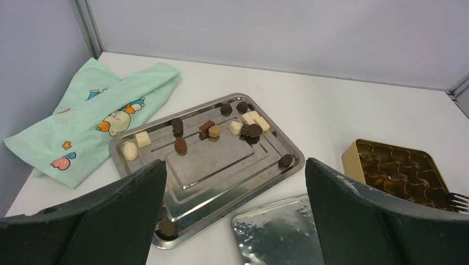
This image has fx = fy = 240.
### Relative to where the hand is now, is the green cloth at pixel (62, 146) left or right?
left

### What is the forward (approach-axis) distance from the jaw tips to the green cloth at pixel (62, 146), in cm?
17.9 cm

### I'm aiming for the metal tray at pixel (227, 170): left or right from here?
left

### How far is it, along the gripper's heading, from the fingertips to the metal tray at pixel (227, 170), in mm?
169 mm

